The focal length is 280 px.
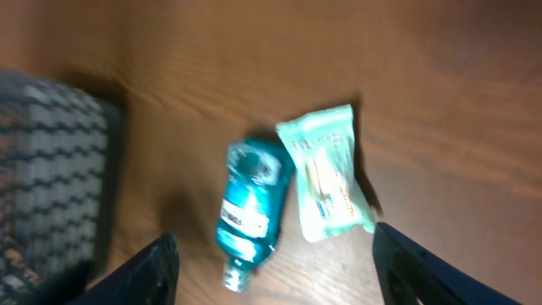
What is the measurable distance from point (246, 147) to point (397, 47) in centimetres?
18.4

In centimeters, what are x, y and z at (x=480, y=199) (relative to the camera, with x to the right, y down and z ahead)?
(19.0, 4.3, 24.3)

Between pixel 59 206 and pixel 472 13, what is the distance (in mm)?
503

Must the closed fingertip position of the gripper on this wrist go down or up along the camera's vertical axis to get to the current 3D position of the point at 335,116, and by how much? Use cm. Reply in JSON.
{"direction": "up", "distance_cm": 7.0}

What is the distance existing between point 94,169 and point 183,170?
128mm

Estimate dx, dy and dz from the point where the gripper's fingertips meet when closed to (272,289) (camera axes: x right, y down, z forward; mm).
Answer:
(5, 138, 247)

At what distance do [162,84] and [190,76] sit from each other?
0.053m

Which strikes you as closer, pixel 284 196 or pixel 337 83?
pixel 337 83

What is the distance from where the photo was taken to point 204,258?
15.21 inches

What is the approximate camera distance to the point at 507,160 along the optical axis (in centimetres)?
23.3

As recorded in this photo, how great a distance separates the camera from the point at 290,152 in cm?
29.6

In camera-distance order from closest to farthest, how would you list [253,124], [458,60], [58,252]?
[458,60], [253,124], [58,252]

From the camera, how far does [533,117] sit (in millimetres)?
224

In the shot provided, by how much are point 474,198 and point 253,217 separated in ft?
0.699

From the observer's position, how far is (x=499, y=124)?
0.767 feet

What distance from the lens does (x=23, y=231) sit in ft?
1.045

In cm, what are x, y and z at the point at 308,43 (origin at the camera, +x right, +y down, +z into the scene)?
(4.4, -11.9, 30.2)

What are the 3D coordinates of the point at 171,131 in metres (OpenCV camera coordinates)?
(-0.141, -0.028, 0.397)

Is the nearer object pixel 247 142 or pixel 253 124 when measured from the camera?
pixel 247 142

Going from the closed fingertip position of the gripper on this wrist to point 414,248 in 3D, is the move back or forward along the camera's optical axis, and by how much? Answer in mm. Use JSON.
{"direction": "back", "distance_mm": 20}

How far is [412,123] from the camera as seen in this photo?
0.862ft

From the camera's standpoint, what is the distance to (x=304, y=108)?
1.013ft

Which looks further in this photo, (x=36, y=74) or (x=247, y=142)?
(x=36, y=74)

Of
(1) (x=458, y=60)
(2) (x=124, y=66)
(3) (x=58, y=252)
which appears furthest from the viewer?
(2) (x=124, y=66)

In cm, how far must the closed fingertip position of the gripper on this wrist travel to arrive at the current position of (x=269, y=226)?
21.8

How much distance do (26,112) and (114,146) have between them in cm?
12.5

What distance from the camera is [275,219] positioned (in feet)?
1.026
